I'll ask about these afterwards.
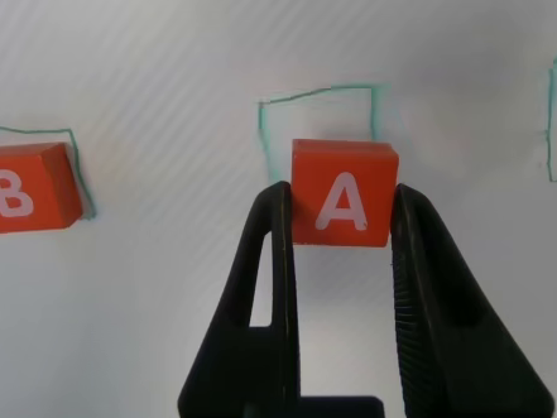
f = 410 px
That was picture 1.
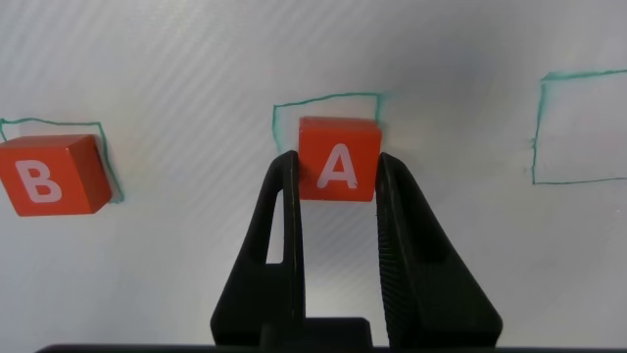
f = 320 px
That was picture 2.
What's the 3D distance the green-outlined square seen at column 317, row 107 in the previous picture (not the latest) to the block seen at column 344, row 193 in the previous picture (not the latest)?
roughly 1.8 inches

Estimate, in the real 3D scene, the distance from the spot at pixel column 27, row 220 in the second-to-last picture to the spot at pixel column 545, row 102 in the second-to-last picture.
Around 7.7 inches, point to point.

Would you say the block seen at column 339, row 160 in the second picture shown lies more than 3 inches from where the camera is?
Yep

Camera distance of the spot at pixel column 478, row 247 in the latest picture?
It's about 6.1 inches away.

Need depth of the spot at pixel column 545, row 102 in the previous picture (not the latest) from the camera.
5.8 inches or so.

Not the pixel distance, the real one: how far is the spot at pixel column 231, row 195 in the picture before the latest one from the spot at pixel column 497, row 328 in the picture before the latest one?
~4.3 inches

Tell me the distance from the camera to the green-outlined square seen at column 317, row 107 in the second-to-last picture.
The green-outlined square seen at column 317, row 107 in the second-to-last picture sits about 5.9 inches away.

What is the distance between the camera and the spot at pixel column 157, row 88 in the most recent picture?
Roughly 4.8 inches.

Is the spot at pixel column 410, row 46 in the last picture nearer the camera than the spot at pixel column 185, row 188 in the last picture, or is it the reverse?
The spot at pixel column 410, row 46 in the last picture is closer to the camera.

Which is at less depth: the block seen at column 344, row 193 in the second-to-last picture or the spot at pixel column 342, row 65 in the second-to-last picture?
That would be the block seen at column 344, row 193 in the second-to-last picture.

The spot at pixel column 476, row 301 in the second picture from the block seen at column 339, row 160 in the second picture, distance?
Approximately 2.5 inches.

